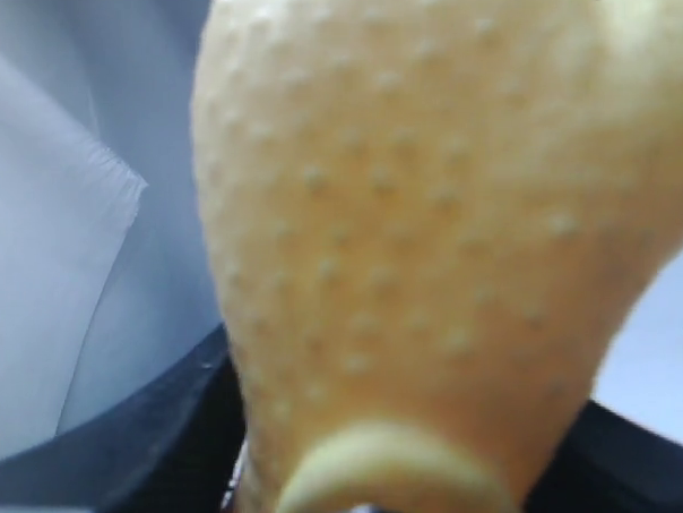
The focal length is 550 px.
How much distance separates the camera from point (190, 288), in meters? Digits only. 0.81
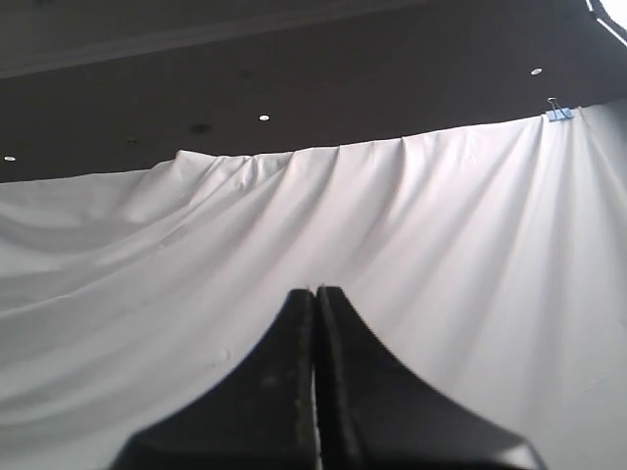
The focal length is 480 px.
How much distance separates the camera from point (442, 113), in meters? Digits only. 1.07
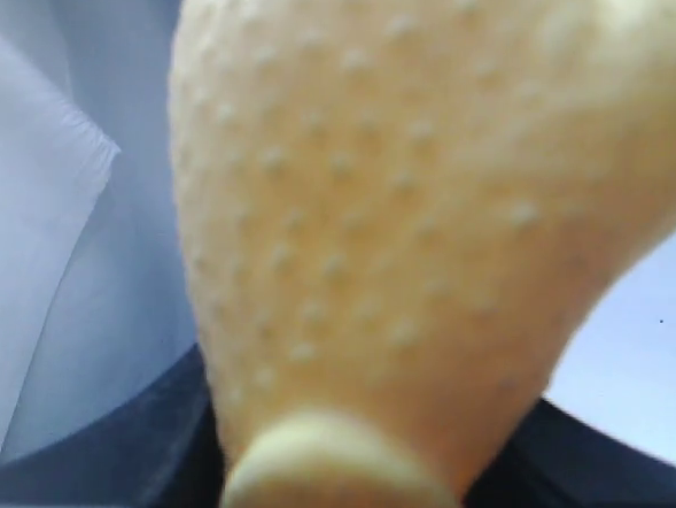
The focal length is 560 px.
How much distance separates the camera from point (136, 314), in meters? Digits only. 0.78
